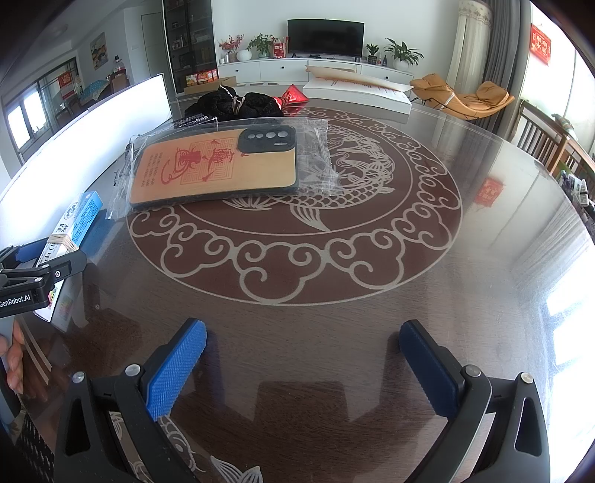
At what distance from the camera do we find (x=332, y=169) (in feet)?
0.664

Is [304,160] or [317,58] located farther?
[317,58]

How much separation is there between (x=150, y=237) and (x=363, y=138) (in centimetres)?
25.5

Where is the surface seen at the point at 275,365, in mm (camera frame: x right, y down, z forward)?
(-13, 55, 105)

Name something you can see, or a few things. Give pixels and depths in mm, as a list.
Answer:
- bagged phone case [216, 171]: 177 mm

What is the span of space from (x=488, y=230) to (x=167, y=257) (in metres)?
0.272

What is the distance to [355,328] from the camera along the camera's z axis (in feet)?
0.382

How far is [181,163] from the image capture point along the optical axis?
179 mm

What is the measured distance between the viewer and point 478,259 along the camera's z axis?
0.468ft

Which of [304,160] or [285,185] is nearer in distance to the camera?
[285,185]

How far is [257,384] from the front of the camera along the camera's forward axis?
0.099 meters

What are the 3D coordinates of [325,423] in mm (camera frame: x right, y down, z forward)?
(11, 80, 87)

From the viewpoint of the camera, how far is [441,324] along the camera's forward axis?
0.115 meters

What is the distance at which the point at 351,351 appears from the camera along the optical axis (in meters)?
0.109

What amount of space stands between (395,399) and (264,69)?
3106 mm

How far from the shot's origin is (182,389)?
0.094 m

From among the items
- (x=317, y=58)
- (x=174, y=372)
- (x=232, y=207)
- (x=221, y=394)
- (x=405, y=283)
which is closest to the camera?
(x=174, y=372)

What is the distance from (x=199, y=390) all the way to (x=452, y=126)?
538 mm
